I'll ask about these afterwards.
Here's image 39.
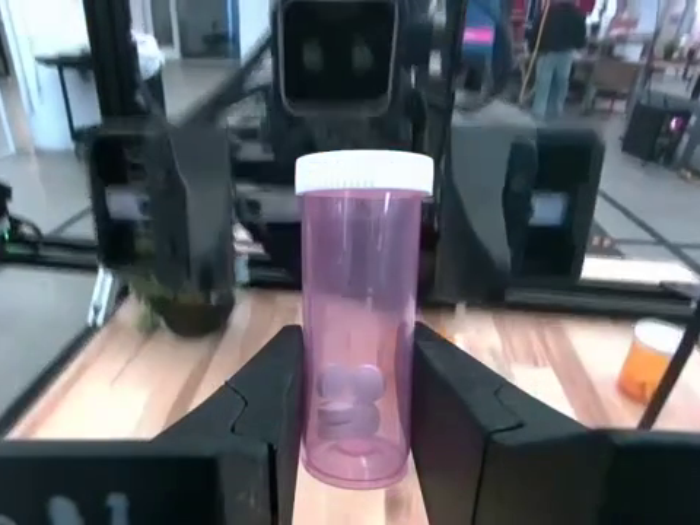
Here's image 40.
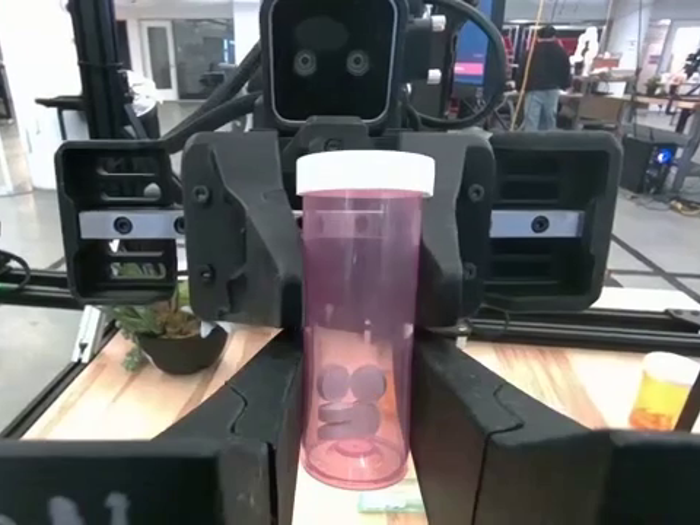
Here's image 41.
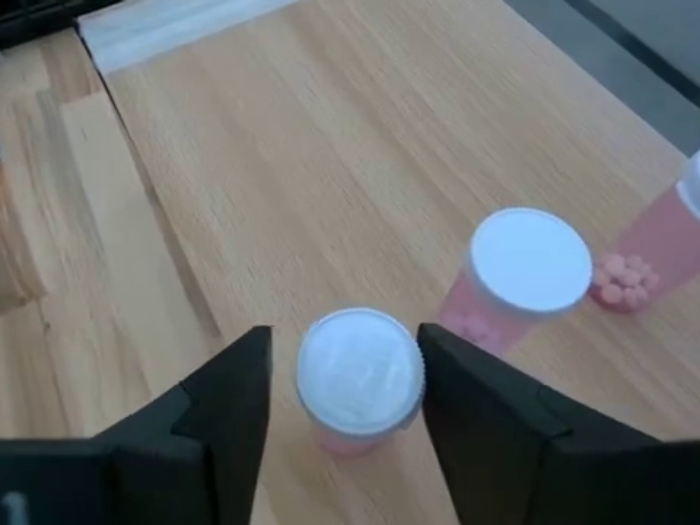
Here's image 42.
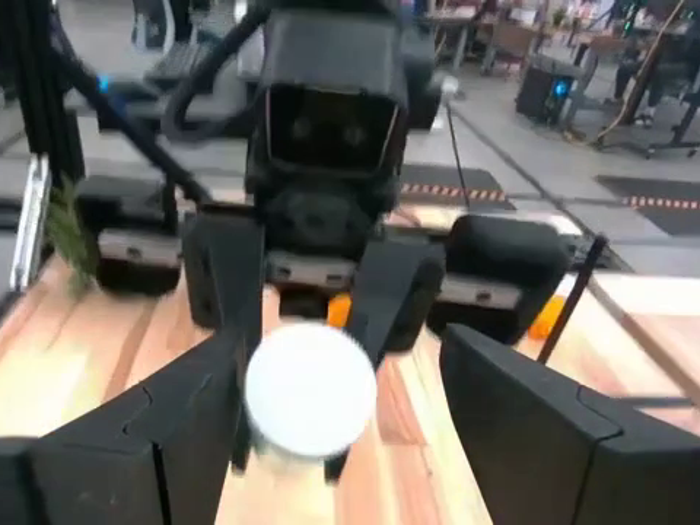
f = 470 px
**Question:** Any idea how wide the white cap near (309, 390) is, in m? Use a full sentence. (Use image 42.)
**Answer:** A gripper closing on the white cap near (309, 390) needs an opening of about 0.026 m.

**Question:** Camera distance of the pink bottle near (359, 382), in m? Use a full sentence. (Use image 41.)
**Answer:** The distance between the camera and the pink bottle near (359, 382) comes out to 0.092 m.

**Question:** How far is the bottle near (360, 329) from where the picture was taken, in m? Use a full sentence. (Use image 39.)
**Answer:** Relative to the camera, the bottle near (360, 329) sits at a depth of 0.090 m.

